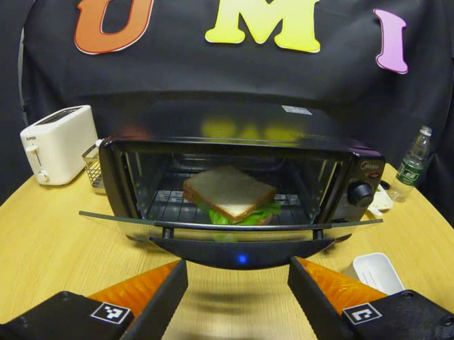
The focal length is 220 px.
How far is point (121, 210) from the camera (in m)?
0.229
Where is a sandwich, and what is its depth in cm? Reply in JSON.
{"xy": [236, 201], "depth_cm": 26.6}
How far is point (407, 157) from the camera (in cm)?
37.4
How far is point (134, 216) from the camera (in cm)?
24.2
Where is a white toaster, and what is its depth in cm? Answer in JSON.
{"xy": [58, 137], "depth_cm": 31.4}
